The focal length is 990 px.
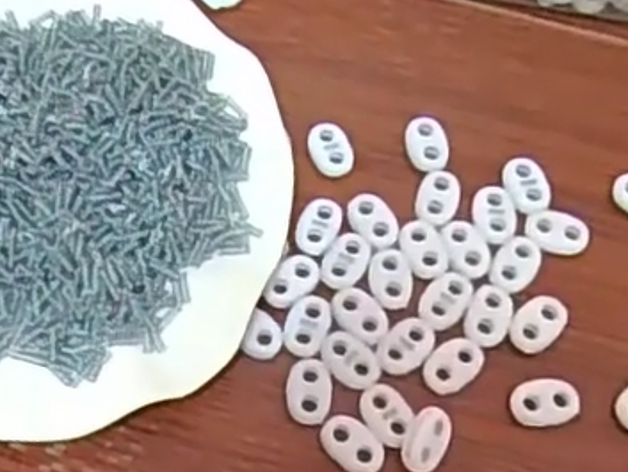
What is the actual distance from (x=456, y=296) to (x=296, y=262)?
0.192 feet

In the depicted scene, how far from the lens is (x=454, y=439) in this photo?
0.344 metres

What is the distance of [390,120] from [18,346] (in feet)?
0.545

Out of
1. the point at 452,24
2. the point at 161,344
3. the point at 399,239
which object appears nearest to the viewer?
the point at 161,344

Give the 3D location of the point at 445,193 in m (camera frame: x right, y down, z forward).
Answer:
(0.049, -0.016, 0.379)

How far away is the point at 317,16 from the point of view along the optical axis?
422mm

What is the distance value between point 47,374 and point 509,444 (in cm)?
15.8

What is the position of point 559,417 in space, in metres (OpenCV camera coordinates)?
(0.082, 0.061, 0.348)

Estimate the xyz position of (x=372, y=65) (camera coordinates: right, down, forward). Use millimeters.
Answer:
(24, -71, 415)

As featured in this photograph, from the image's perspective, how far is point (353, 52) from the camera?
1.370 ft

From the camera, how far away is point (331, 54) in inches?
16.34

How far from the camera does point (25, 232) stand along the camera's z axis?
34.8 centimetres

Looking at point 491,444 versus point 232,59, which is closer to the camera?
point 491,444

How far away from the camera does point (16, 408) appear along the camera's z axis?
0.322 m

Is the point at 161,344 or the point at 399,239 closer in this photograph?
the point at 161,344

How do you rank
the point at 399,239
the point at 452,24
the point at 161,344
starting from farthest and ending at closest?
the point at 452,24 > the point at 399,239 > the point at 161,344

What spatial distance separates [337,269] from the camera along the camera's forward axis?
1.197 feet

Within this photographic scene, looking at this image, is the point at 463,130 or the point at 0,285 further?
the point at 463,130

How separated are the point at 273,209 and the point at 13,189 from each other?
0.095m

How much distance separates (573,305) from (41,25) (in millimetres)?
227

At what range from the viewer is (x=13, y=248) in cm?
34.7

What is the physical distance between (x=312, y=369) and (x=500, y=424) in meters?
0.066

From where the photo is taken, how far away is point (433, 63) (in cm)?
41.9
